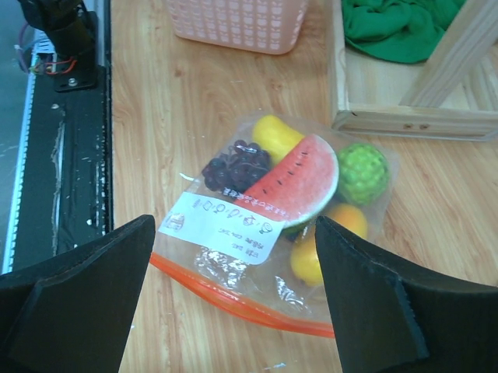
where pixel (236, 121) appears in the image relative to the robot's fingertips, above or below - above
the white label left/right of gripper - left
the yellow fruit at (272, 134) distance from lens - 40 cm
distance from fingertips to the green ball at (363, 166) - 26 cm
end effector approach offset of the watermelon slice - 12 cm
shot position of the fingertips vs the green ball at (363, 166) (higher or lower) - lower
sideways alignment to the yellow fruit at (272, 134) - 4 cm to the right
